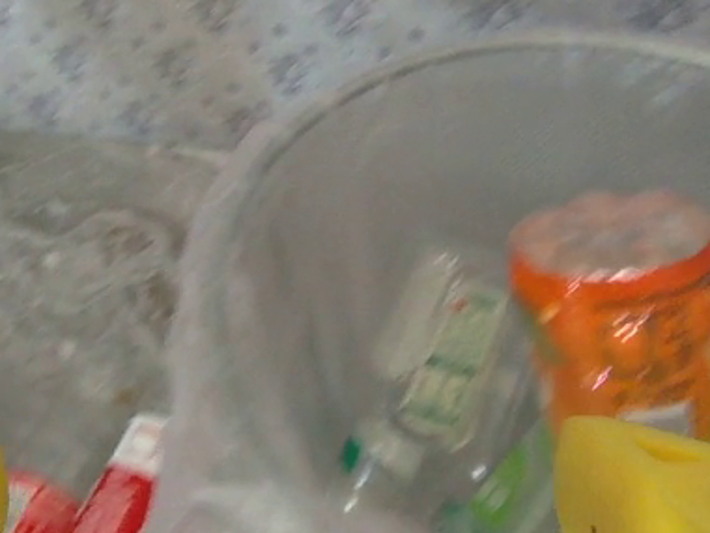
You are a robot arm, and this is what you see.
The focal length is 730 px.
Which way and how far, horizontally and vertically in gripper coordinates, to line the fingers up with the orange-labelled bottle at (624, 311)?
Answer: right 98 millimetres / down 47 millimetres
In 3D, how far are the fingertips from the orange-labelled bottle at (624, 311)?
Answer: 146 millimetres
